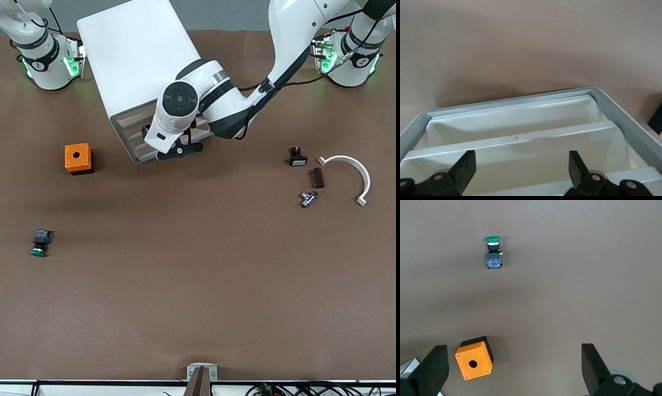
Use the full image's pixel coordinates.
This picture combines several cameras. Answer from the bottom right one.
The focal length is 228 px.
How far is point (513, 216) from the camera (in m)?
0.572
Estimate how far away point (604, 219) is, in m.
0.576
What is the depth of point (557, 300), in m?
0.614
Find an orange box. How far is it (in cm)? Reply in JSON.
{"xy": [473, 358], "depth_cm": 57.6}
